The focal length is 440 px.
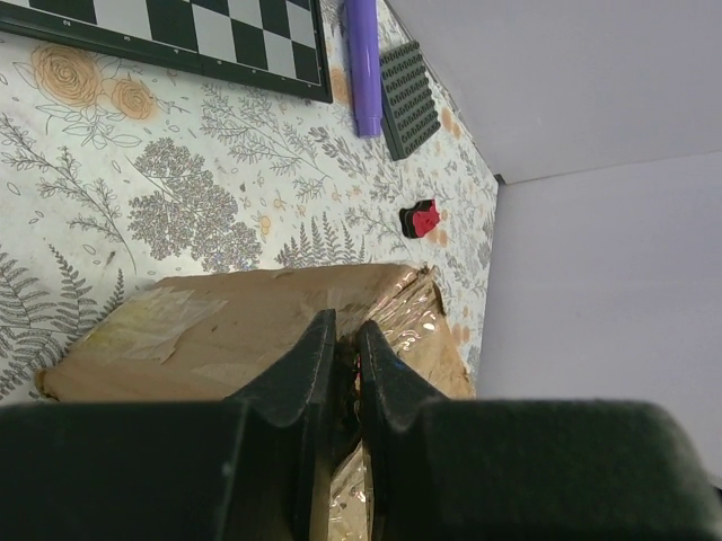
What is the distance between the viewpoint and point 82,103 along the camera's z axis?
0.279 m

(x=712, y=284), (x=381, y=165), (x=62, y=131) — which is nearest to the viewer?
(x=62, y=131)

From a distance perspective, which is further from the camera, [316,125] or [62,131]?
[316,125]

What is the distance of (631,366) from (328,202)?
574 millimetres

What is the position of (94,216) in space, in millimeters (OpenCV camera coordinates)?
(-166, -37, 282)

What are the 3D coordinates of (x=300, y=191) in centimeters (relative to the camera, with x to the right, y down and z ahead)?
(-5.1, -8.3, 43.9)

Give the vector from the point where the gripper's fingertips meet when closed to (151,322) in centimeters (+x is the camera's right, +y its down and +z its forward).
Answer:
(-10.4, 0.7, 8.3)

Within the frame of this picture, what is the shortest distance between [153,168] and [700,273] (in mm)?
805

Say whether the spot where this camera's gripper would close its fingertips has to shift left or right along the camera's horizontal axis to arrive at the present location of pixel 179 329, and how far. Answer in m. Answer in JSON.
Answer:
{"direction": "left", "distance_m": 0.080}

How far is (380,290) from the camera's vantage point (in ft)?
0.506

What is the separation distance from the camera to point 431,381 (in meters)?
0.174

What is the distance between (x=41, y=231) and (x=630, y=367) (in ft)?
2.603

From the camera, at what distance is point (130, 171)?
0.990 feet

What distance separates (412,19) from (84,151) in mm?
535

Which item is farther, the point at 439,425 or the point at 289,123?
the point at 289,123

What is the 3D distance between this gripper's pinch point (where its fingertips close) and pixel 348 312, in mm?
5

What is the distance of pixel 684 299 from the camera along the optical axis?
27.62 inches

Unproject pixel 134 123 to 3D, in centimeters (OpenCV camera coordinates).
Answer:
(-15.1, -10.5, 30.5)

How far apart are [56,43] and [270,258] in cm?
21.4

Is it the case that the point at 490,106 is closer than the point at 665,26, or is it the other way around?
the point at 665,26

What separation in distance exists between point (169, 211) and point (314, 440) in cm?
28.7

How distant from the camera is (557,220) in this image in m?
0.870

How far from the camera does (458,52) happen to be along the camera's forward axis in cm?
68.2

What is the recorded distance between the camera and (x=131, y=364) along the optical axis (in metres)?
0.206

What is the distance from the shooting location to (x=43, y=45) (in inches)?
10.35

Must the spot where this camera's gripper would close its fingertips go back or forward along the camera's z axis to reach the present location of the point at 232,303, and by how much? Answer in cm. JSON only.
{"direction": "forward", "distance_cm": 5.3}

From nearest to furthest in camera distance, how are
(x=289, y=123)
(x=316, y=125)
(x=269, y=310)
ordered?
(x=269, y=310) → (x=289, y=123) → (x=316, y=125)
